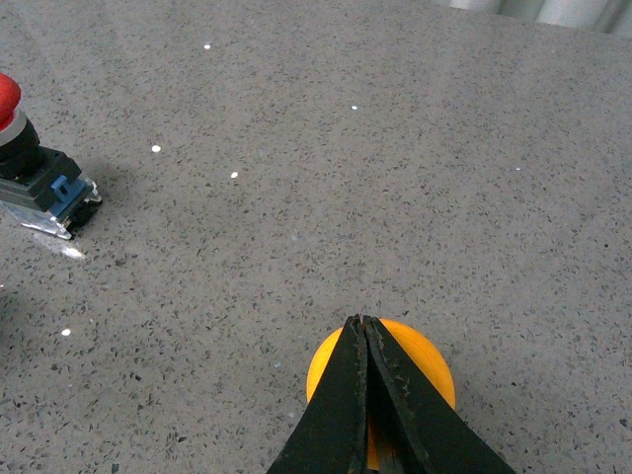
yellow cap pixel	(432, 361)
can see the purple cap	No
